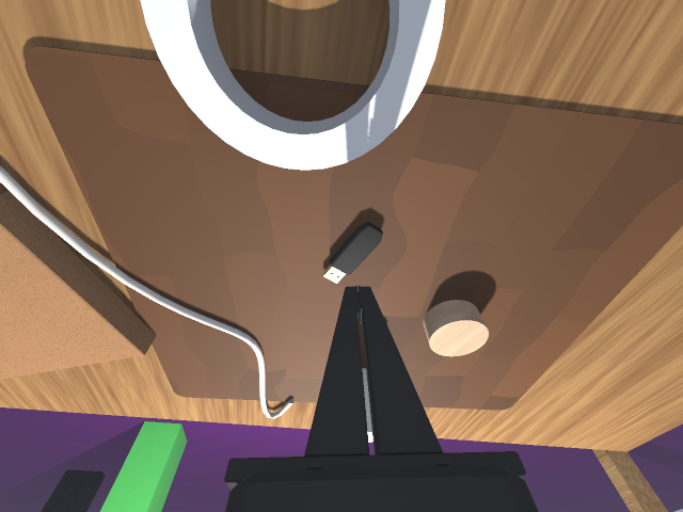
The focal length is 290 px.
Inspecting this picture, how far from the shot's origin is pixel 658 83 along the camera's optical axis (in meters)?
0.143

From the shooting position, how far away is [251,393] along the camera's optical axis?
0.311 m

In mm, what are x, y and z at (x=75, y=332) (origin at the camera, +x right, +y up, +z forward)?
(-196, -56, 216)

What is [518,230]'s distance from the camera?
0.628ft

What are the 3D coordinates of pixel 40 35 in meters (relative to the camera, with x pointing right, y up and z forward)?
(-0.133, 0.097, 0.129)

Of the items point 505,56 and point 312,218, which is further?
point 312,218

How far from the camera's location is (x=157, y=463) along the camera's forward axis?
168.6cm

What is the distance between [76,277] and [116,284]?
0.026 m

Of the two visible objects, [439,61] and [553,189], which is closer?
[439,61]

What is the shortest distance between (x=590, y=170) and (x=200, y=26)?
20.8 cm

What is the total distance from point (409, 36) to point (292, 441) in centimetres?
240.8

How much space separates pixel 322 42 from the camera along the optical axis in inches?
5.19

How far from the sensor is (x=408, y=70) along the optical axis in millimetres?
116

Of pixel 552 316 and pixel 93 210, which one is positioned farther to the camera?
pixel 552 316

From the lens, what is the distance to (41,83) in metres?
0.138

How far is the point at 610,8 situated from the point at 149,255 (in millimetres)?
278

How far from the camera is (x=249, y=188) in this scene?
171mm
